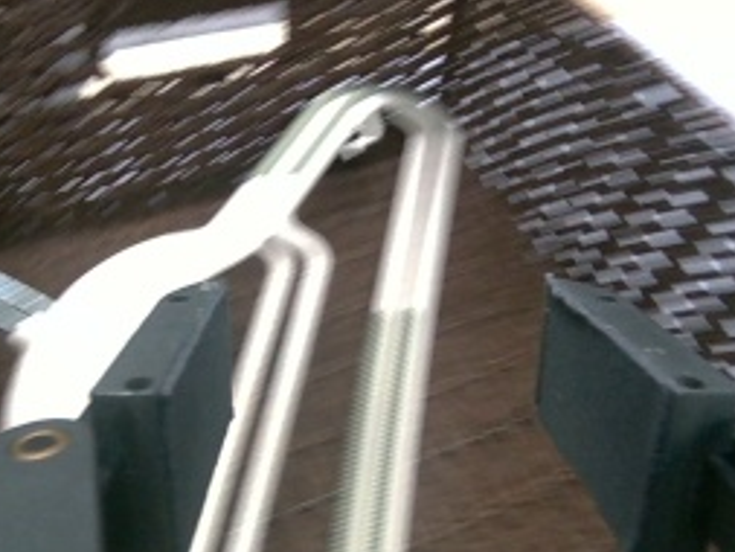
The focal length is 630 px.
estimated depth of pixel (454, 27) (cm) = 32.1
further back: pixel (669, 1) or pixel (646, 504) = pixel (669, 1)
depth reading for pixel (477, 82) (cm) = 31.8
